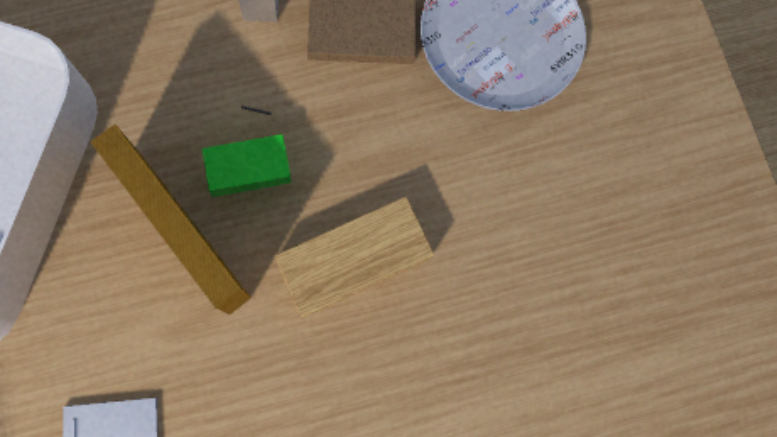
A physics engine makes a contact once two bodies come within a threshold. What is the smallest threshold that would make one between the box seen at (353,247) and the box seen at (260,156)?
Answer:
Roughly 68 mm.
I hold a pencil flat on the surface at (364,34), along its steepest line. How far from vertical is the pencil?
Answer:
Roughly 90 degrees.
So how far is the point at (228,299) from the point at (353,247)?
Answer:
Roughly 154 mm.
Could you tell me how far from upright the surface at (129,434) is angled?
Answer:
Roughly 90 degrees.
